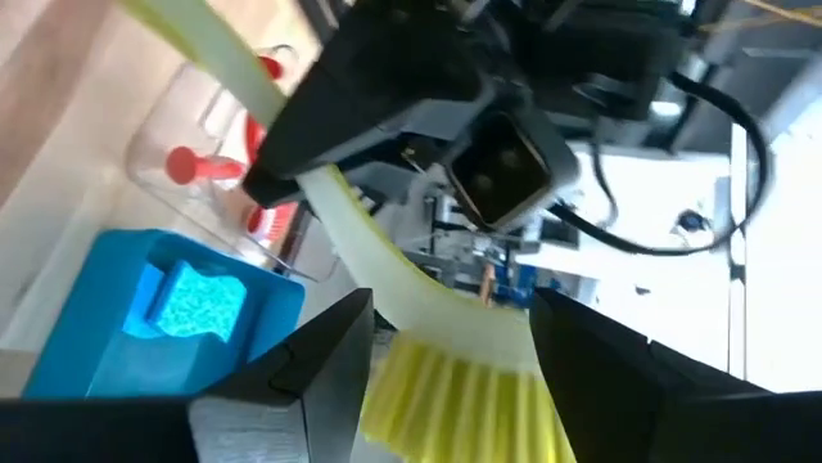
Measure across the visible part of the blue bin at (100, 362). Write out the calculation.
Actual size ~ 25.5 cm
Edge pixels: (61, 314), (298, 314)
Size in the image = 298 - 61 = 237 px
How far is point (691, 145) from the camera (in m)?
4.02
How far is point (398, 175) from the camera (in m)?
0.17
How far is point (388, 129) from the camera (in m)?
0.13
